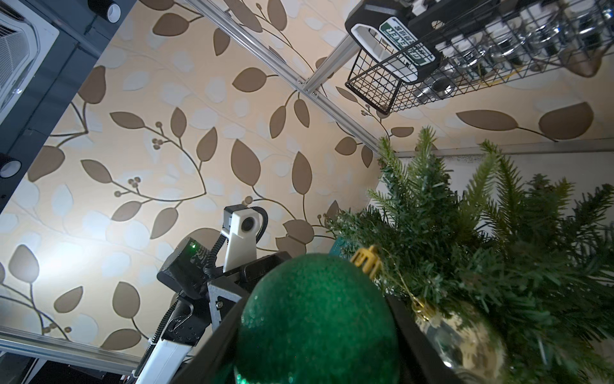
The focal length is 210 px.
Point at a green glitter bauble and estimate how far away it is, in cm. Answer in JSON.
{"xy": [318, 330], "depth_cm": 7.0}
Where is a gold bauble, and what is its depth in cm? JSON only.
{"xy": [468, 344], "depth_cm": 13.4}
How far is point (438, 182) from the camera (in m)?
0.162
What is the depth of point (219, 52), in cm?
70.2
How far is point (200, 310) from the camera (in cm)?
36.0
